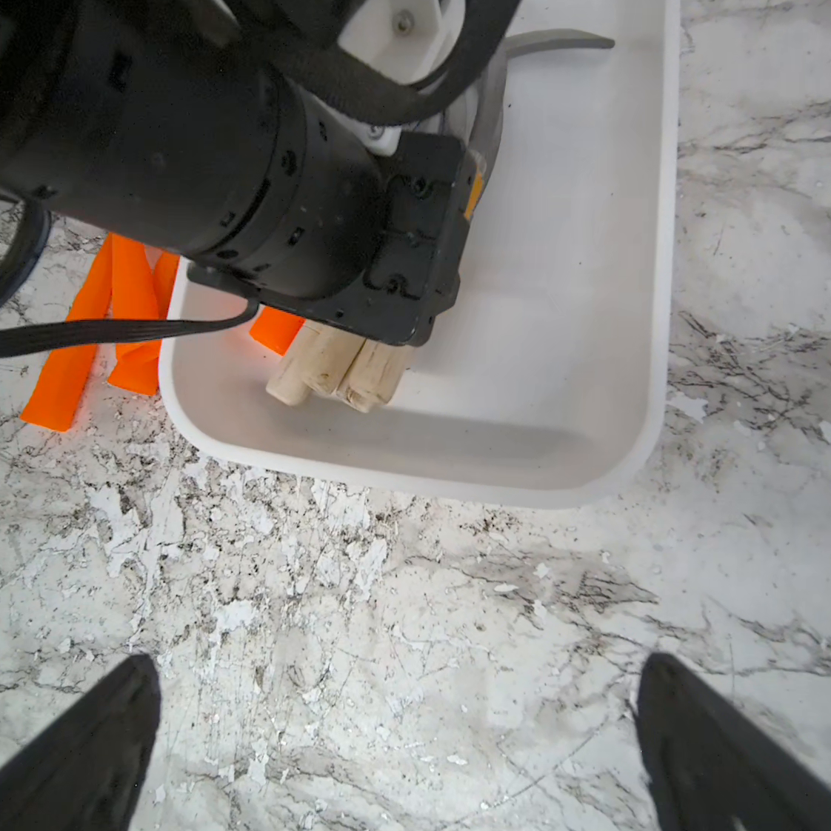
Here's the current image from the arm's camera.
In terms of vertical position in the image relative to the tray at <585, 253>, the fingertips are further down.
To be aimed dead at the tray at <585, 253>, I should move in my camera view up.
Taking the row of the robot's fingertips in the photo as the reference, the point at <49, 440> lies above it.
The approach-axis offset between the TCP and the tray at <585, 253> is 10 inches.
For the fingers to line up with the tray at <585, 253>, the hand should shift 5 inches right.
